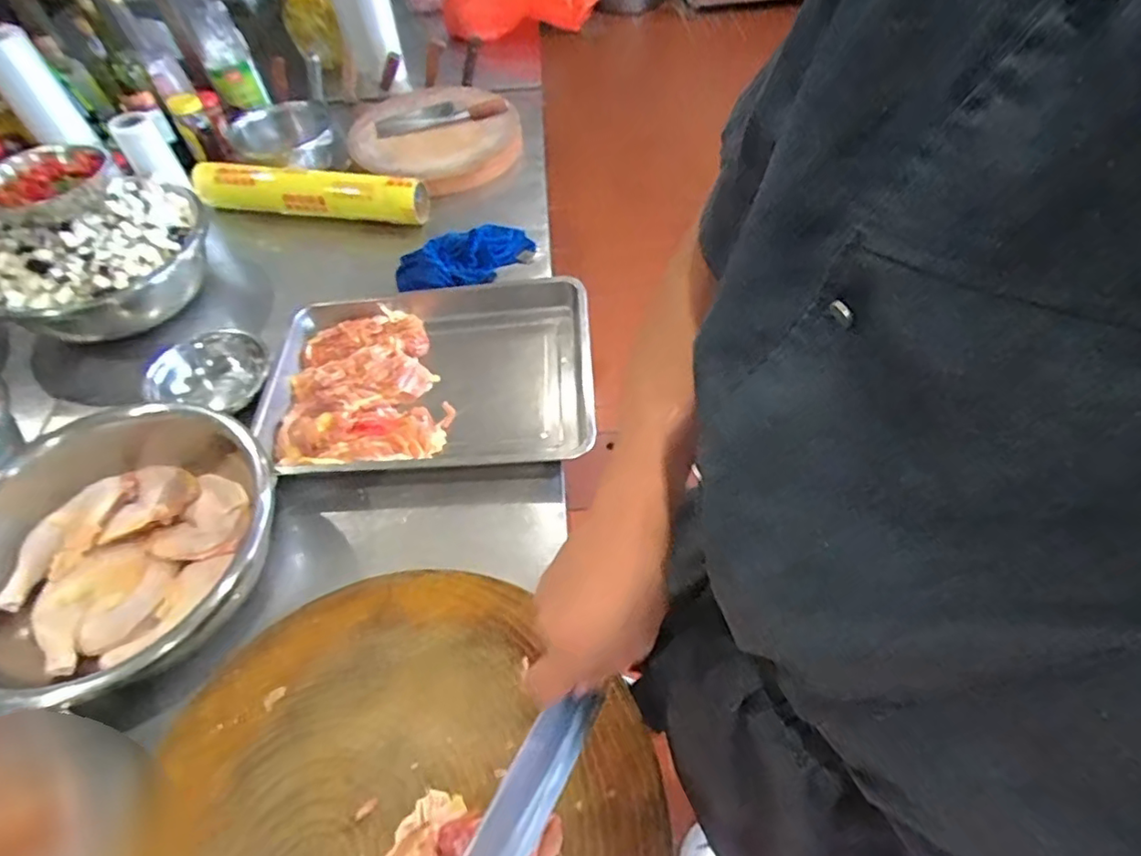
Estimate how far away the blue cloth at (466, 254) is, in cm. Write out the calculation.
Endpoints: (395, 274), (535, 242)
Physical size ≈ 26.0 cm
Apparent size = √((535 - 395)² + (274 - 242)²) = 144 px
Focal length ≈ 600 px
Distance from the camera = focal length · physical size / apparent size = 600 · 26.0 / 144 = 108.3 cm
